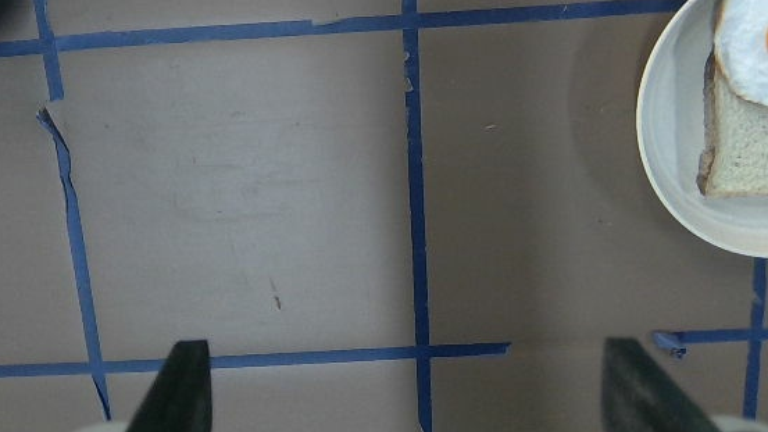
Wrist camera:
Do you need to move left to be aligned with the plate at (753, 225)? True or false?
False
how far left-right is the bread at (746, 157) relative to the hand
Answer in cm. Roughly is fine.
Roughly 24cm right for the bread at (746, 157).
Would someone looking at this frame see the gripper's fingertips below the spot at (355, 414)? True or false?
False.
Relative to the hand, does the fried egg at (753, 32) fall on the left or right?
It's right for the fried egg at (753, 32).
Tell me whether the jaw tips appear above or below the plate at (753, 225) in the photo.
In the photo, the jaw tips are below the plate at (753, 225).
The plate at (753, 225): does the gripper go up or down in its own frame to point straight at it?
Move down.
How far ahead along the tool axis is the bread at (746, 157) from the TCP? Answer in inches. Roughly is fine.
10in or so.
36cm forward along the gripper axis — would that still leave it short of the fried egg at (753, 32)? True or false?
False
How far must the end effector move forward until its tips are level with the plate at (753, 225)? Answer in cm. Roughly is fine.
28cm in the pointing direction.
